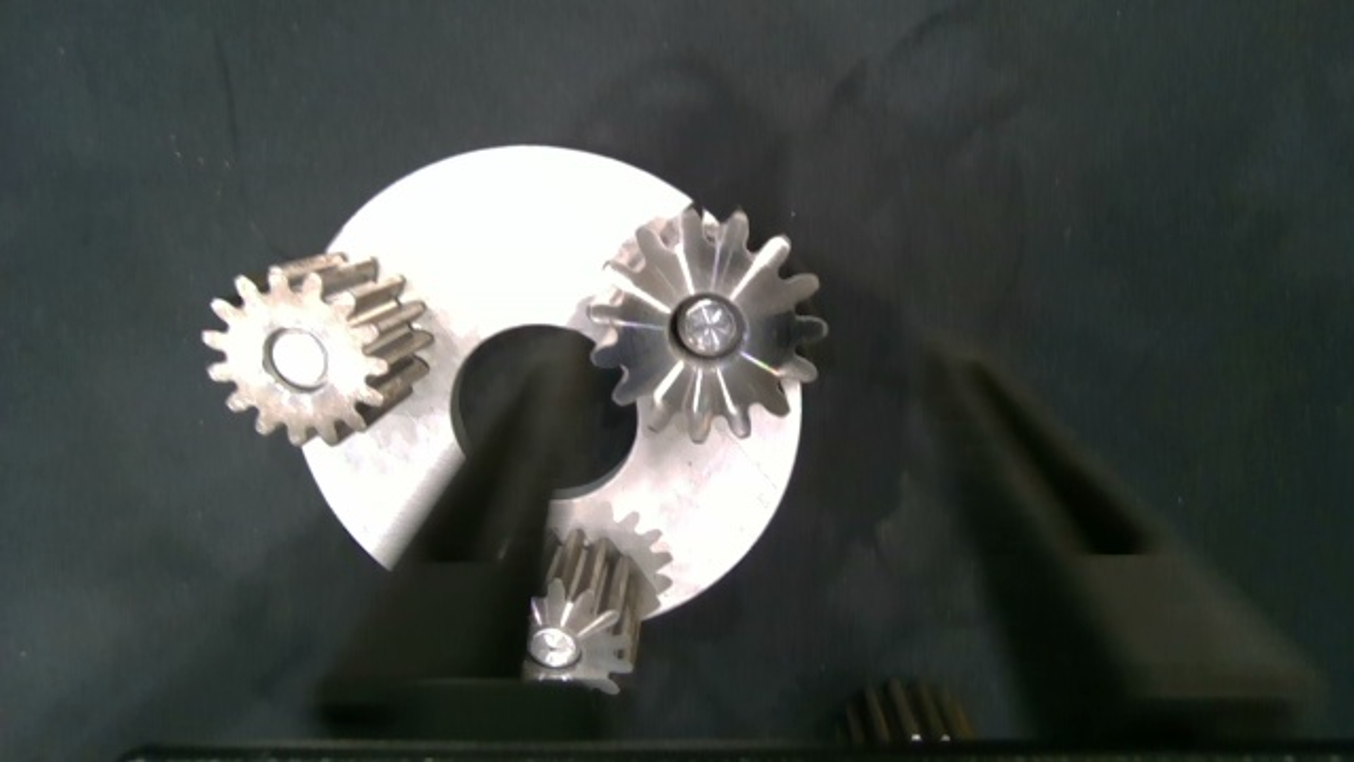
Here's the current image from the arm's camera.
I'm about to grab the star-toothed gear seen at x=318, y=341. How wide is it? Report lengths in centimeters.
approximately 4.8 cm
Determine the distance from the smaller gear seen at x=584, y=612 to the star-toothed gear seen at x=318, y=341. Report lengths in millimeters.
approximately 93 mm
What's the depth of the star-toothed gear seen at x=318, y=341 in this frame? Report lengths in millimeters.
approximately 159 mm
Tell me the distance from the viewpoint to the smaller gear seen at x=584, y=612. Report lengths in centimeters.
approximately 17.7 cm
